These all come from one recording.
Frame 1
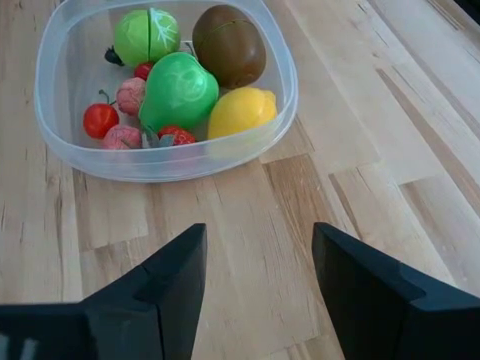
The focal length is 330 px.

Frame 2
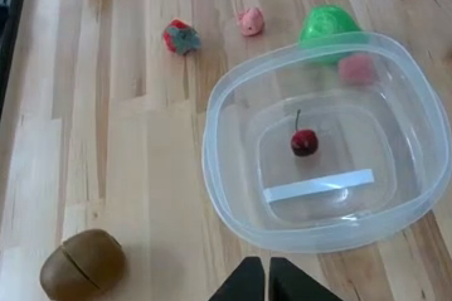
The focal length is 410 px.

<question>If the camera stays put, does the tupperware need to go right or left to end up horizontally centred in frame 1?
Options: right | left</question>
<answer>right</answer>
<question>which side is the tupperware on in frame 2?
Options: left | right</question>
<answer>right</answer>
